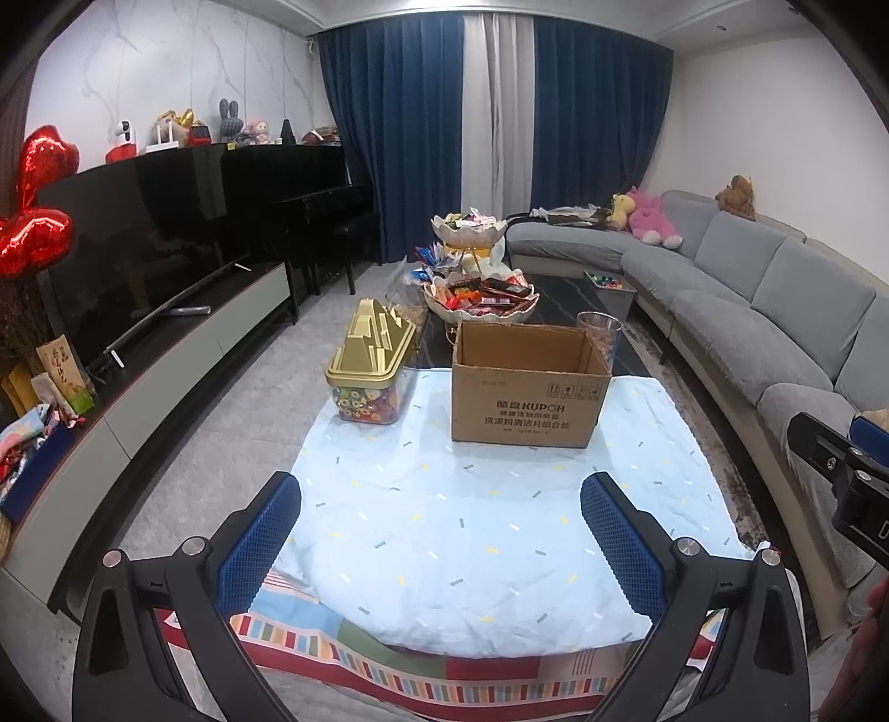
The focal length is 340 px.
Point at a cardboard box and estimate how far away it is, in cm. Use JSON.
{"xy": [523, 384], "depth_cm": 47.3}
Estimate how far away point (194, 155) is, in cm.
104.1
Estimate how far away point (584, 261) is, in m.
1.945
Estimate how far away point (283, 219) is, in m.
1.598
